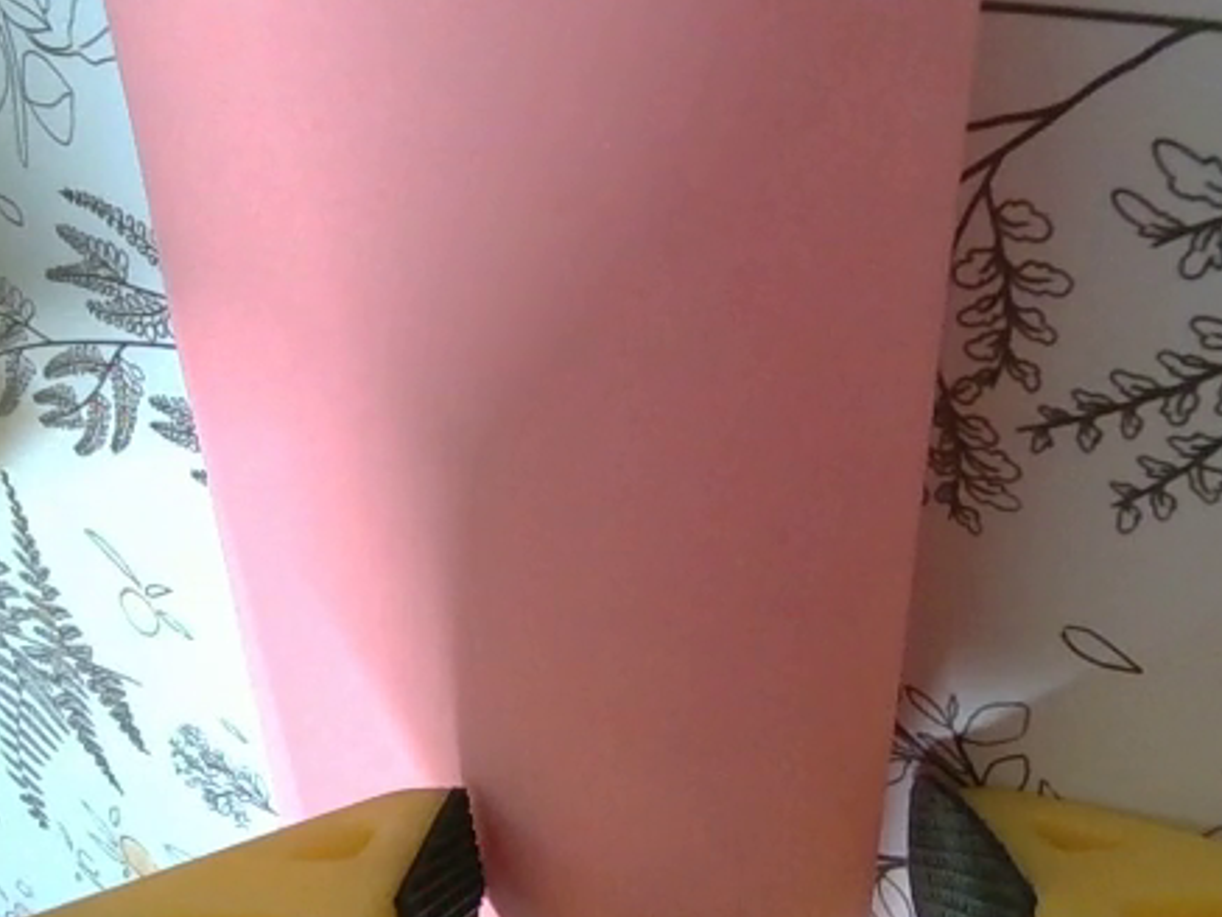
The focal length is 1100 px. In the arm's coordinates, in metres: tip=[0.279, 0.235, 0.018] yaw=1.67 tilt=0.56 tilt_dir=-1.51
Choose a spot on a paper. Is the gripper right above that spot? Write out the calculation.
Paper: pixel (546, 308)
Where the gripper would land: (710, 831)
Error right in the picture ≈ -0.012 m
Error up in the picture ≈ 0.045 m
Picture right, in the arm's axes = (cos(yaw), sin(yaw)) = (cos(1.67), sin(1.67)) = (-0.099, 0.995)
Picture up, in the arm's axes = (-sin(yaw), cos(yaw)) = (-0.995, -0.099)
Move = error right × picture right + error up × picture up = -0.012 × (-0.099, 0.995) + 0.045 × (-0.995, -0.099) = (-0.044, -0.016) m
Goal = tip + move = (0.279, 0.235) + (-0.044, -0.016) = (0.235, 0.219) m
Distance to move = √((-0.044)² + (-0.016)²) = 0.047 m
Lined up (within 0.02 m)? 0.047 ≥ 0.02, so no
